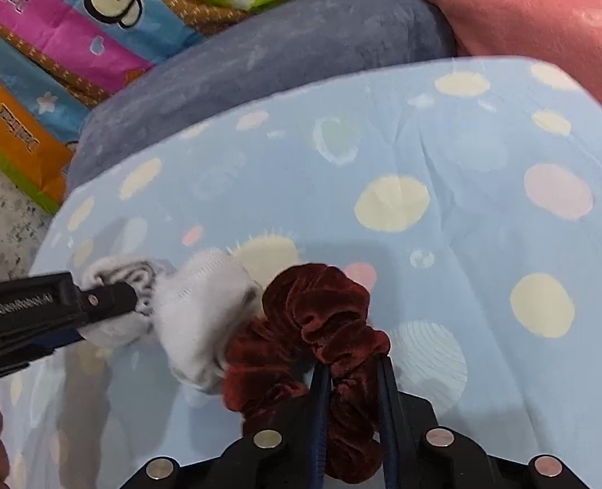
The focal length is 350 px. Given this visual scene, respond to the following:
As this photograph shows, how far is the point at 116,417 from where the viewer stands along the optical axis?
18.8 centimetres

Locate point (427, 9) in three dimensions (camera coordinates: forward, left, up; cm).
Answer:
(49.8, -20.2, 42.6)

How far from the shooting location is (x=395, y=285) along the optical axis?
0.568 ft

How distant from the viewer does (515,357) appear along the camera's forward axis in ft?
0.424

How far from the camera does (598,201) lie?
0.519 feet

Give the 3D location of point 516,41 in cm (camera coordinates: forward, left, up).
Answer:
(36.0, -27.6, 29.2)

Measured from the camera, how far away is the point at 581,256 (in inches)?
5.65

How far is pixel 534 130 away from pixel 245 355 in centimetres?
24.4

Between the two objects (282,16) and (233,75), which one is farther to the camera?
(282,16)

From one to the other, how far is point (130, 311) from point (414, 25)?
604 mm

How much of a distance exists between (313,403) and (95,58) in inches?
34.22

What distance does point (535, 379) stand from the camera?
120 millimetres

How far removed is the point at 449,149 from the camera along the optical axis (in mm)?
221

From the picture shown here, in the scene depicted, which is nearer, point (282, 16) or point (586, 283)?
point (586, 283)

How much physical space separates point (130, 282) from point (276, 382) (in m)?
0.121

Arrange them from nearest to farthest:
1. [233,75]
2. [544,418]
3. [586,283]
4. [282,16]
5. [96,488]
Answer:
[544,418] < [586,283] < [96,488] < [233,75] < [282,16]

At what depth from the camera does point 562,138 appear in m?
0.198

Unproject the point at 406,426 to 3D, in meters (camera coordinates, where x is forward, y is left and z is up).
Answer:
(0.077, -0.026, -0.045)

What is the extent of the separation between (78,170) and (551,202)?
615 mm

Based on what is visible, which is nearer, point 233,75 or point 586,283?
point 586,283

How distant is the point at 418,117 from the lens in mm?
254

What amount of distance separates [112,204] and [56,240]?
117 millimetres

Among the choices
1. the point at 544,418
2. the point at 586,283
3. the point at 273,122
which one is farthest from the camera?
the point at 273,122
